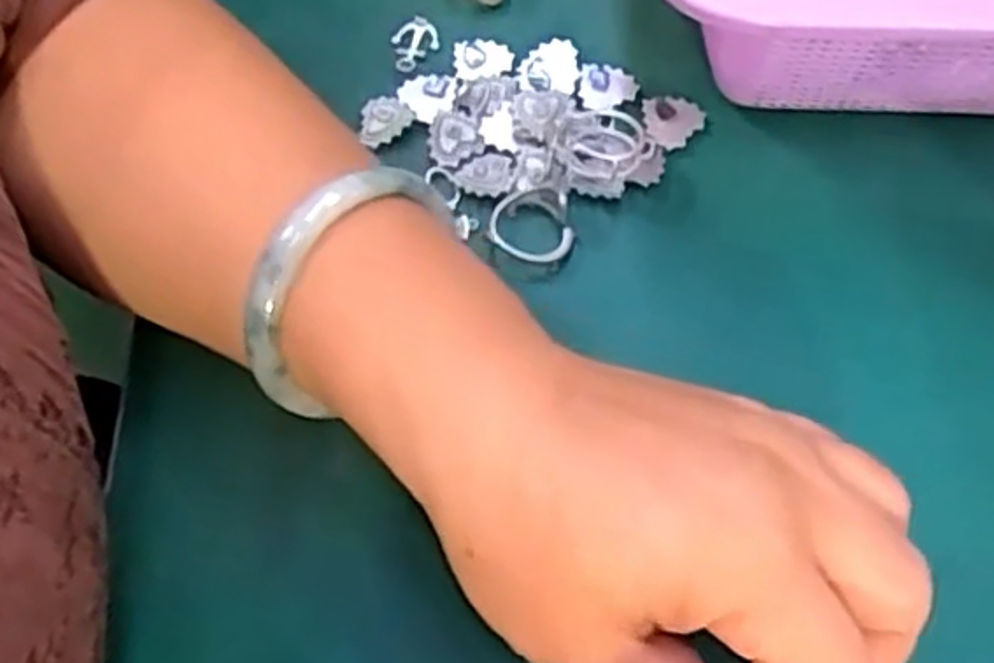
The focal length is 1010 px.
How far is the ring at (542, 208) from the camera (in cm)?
31.2
